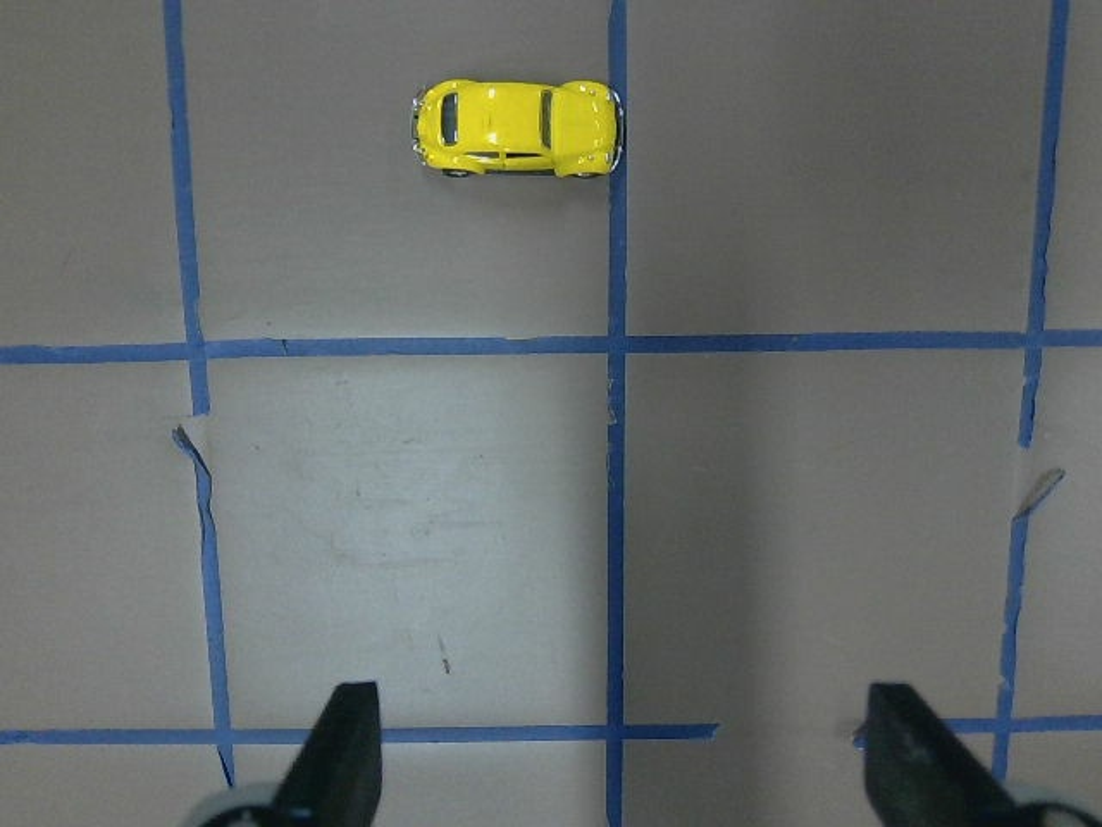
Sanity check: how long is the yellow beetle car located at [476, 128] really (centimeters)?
11.2 cm
